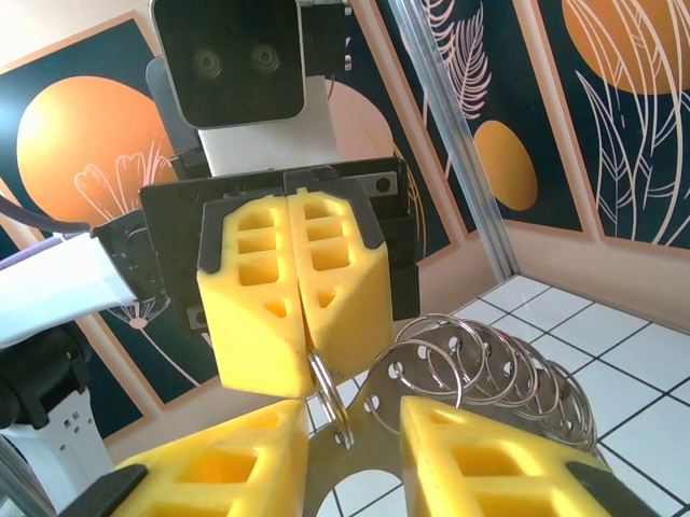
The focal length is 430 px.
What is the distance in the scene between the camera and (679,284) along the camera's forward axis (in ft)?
1.81

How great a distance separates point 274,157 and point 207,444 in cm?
11.9

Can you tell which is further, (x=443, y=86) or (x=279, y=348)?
(x=443, y=86)

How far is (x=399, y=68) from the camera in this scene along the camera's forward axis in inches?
31.46

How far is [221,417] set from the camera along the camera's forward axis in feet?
2.78

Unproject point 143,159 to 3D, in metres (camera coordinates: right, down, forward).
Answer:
(-0.342, -0.176, 0.722)

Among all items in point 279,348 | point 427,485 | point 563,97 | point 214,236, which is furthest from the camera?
point 563,97

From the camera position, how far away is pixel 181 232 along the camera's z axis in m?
0.15

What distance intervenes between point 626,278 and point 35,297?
72.8 centimetres

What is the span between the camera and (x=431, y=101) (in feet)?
2.69

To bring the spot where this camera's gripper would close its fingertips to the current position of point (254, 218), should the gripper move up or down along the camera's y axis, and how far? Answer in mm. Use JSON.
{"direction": "up", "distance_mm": 48}

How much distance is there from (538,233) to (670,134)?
0.33 m

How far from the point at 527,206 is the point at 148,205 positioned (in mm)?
750

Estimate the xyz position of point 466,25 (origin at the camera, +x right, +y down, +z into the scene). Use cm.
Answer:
(19.5, -38.1, 67.7)

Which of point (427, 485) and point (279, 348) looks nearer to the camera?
point (427, 485)

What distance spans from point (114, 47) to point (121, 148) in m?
0.16

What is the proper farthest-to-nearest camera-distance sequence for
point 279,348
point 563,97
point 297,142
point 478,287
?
point 478,287, point 563,97, point 297,142, point 279,348

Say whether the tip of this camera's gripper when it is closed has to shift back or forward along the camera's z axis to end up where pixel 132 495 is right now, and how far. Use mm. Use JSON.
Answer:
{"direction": "back", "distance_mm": 36}

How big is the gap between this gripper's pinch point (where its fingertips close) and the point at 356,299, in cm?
2.7

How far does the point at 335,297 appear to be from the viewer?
0.331 feet

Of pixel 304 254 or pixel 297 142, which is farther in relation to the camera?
pixel 297 142

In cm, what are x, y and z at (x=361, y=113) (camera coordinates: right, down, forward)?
(3.2, -28.2, 80.1)

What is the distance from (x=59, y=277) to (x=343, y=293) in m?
0.28

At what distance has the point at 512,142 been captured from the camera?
0.72 metres

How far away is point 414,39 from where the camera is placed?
775 mm

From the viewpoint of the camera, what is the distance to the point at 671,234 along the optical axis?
1.728 ft

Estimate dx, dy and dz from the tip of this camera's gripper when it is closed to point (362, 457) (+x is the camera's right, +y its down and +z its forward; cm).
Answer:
(0.2, 1.4, 1.2)
